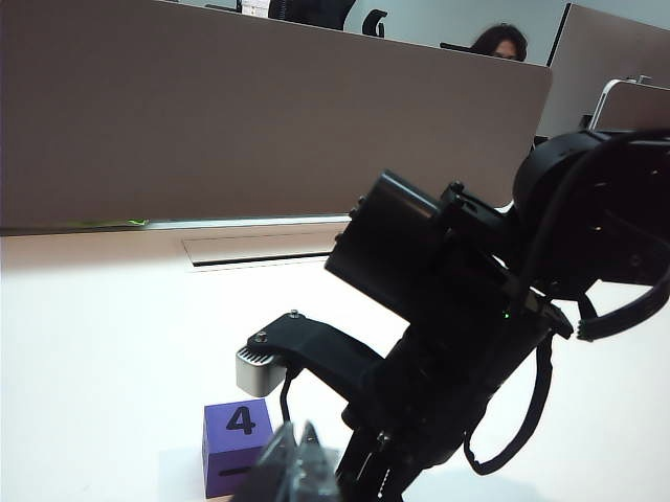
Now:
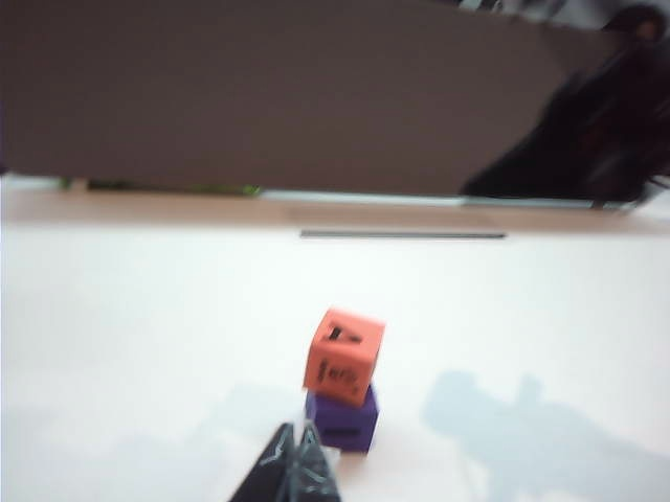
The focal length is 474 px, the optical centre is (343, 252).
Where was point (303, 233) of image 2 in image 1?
[193, 264]
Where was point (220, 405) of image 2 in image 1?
[105, 461]
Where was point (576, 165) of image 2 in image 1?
moved
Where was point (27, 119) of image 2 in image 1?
out of view
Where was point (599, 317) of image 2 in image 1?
hidden
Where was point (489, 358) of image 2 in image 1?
hidden
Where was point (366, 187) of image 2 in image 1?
[259, 211]
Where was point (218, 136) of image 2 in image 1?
[92, 169]
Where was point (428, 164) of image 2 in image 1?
[319, 185]
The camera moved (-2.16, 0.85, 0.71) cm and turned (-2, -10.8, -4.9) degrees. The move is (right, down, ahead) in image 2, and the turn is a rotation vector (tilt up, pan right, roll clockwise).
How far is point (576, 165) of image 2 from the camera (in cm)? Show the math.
Same point in image 1: it moved, so can't triangulate
Depth by eye ≈ 24.1 cm
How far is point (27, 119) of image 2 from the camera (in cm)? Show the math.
Same point in image 1: out of view, so can't triangulate
Depth by eye ≈ 65.4 cm
